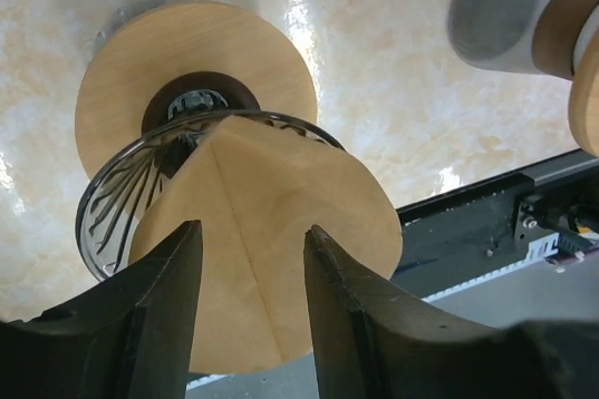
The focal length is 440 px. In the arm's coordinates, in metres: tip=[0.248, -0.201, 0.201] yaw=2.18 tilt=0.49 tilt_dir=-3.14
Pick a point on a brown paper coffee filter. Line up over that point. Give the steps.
Brown paper coffee filter: at (258, 182)
Going straight down, the gripper lands at: (250, 236)
Offset right in the image ≈ 0.002 m
Offset up in the image ≈ 0.023 m
Image right, in the arm's axes = (cos(yaw), sin(yaw)) = (cos(2.18), sin(2.18)) = (-0.572, 0.820)
Image up, in the arm's axes = (-sin(yaw), cos(yaw)) = (-0.820, -0.572)
Move = offset right · image right + offset up · image up = 0.002 · (-0.572, 0.820) + 0.023 · (-0.820, -0.572) = (-0.020, -0.012) m
New position = tip + move = (0.248, -0.201) + (-0.020, -0.012) = (0.228, -0.213) m
Distance to move = √((-0.020)² + (-0.012)²) = 0.023 m
Lined up already (within 0.02 m)? 0.023 ≥ 0.02, so no
